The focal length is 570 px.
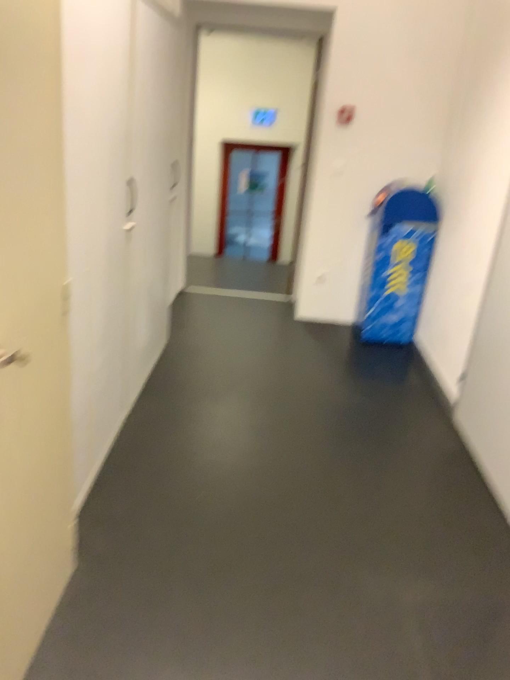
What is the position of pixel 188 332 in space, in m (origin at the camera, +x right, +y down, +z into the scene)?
(-0.46, 0.00, 4.02)

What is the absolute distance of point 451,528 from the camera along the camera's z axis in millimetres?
2266

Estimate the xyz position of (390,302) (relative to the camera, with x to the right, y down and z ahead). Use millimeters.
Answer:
(946, -206, 3955)

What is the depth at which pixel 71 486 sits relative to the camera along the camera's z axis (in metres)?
1.82

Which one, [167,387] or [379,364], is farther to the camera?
[379,364]

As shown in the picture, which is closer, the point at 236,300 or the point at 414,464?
the point at 414,464

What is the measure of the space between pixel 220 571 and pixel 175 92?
3.20 metres

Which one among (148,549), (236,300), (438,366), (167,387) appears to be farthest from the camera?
(236,300)

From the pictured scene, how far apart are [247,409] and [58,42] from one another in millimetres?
2060

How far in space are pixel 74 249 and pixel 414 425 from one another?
2069mm

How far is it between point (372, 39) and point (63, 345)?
10.6 ft

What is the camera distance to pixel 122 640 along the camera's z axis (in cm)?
164

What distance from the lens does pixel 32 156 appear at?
123cm

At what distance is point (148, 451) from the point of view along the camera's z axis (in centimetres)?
257

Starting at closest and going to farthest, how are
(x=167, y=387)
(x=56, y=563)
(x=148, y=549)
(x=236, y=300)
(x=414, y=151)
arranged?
1. (x=56, y=563)
2. (x=148, y=549)
3. (x=167, y=387)
4. (x=414, y=151)
5. (x=236, y=300)

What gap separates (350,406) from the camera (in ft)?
10.4

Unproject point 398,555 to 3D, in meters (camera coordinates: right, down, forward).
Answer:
(0.53, 0.82, 2.10)

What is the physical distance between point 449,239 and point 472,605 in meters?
2.29

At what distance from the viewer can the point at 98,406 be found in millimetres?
2260

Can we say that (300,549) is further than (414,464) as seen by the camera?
No

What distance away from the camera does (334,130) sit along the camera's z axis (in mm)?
4000

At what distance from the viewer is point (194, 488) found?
7.72 ft

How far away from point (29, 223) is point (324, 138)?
10.5 feet
